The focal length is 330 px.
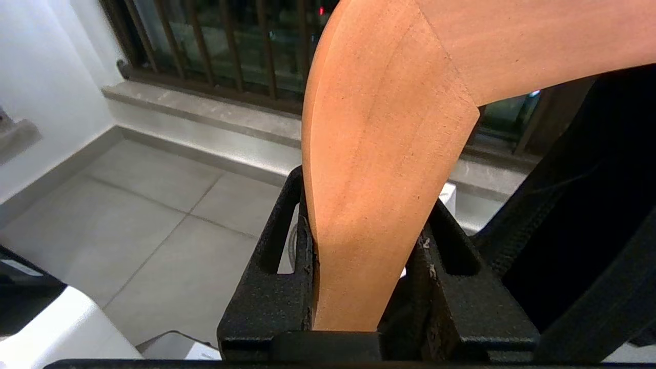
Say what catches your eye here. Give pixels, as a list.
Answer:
- woven strap (574, 216)
- hanger (384, 154)

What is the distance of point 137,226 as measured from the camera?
116.7 centimetres

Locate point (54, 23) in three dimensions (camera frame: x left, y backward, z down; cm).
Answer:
(95.7, -115.1, -55.0)

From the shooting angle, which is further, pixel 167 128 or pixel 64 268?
pixel 167 128

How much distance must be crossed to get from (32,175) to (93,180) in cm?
18.5

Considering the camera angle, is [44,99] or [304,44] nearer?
[304,44]

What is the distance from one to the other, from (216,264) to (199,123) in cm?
52.5

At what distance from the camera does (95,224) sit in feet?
3.860

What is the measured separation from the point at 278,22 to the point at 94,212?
0.956m

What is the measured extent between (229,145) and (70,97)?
25.37 inches

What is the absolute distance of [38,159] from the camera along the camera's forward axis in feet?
4.046

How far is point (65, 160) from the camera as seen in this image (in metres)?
1.310

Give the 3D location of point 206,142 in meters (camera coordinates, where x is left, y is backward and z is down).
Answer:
(0.482, -1.289, -0.159)

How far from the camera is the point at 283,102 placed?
1.095 m

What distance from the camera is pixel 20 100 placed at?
113.7 centimetres

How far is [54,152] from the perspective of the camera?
127.6cm

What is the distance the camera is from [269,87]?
3.525 ft

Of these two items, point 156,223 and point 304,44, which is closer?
point 304,44
